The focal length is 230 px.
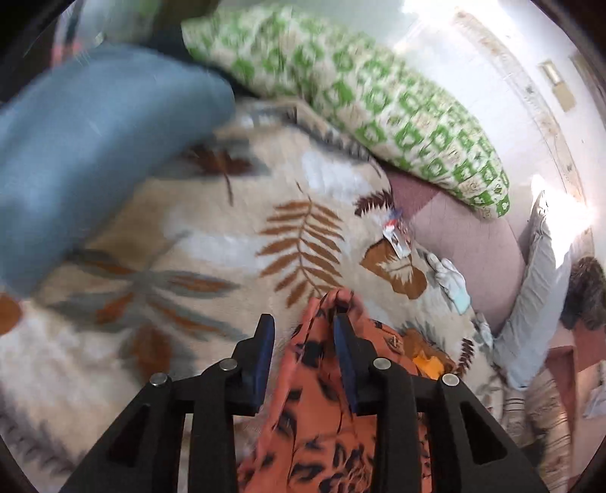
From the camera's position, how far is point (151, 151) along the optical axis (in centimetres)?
17.0

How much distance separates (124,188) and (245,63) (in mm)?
243

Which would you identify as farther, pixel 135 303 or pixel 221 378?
pixel 135 303

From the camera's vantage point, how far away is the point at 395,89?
269mm

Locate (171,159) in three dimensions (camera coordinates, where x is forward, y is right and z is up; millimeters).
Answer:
(206, -142, 109)

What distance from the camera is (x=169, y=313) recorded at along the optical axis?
159 mm

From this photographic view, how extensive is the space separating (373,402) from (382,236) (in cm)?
33.0

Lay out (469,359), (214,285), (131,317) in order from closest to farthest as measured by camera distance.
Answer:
(131,317), (214,285), (469,359)

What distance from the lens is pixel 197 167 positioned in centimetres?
22.7

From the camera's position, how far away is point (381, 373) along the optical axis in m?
0.071

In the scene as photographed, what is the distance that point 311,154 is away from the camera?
34.2 cm

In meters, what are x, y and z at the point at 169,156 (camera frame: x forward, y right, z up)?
(0.200, -0.141, 0.111)

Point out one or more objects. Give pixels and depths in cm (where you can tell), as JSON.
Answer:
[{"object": "blue folded cloth", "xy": [95, 152]}, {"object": "green patterned pillow", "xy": [360, 102], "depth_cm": 27.7}, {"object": "pink sheet", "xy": [466, 247], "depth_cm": 43.5}, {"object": "small packet", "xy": [396, 235], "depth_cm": 39.2}, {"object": "cream leaf-print blanket", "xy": [171, 247], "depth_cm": 18.2}]

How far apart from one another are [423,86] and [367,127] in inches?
6.65

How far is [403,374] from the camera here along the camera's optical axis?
0.229 feet

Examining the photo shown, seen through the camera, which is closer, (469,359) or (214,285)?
(214,285)

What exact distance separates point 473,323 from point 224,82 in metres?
0.720

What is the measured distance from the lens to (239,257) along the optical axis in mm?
216
